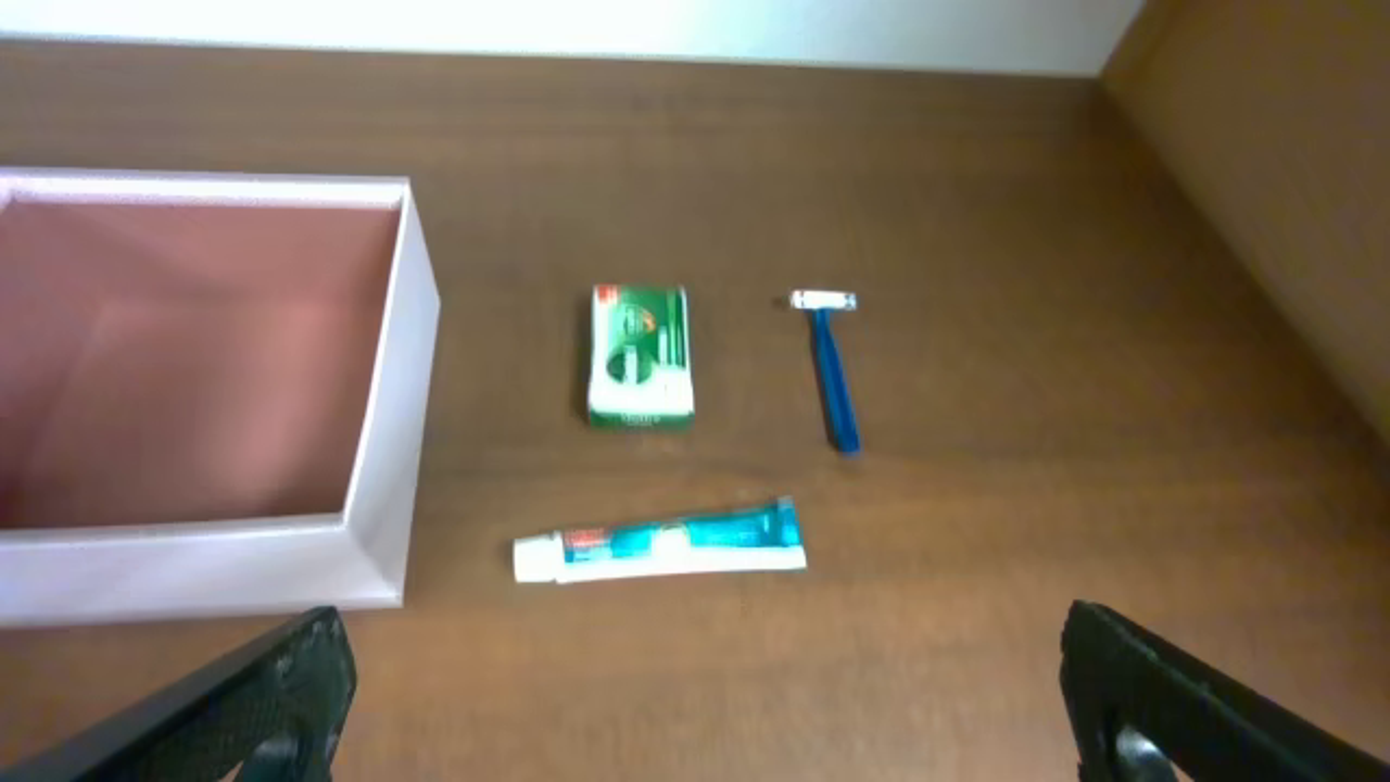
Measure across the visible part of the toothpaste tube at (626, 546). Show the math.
Physical size ≈ 14.3 cm
Endpoints: (515, 556), (797, 532)
Size in the image = √((797 − 515)² + (556 − 532)²) = 283 px
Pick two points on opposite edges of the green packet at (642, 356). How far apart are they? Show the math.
Physical size ≈ 5.4 cm
Endpoints: (591, 356), (687, 356)
Size in the image = 687 − 591 = 96 px
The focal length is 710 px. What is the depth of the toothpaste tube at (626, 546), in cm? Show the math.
Depth = focal length × physical size / size in the image = 710 × 14.3 / 283 = 35.9 cm
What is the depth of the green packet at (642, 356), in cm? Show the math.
Depth = focal length × physical size / size in the image = 710 × 5.4 / 96 = 39.9 cm
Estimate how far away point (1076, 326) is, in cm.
49.4
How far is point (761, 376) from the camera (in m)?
0.44
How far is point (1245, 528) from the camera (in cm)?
41.3
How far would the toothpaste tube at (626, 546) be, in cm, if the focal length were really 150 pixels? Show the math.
Depth = focal length × physical size / size in the image = 150 × 14.3 / 283 = 7.6 cm
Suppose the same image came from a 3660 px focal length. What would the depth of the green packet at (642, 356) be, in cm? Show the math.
Depth = focal length × physical size / size in the image = 3660 × 5.4 / 96 = 205.9 cm
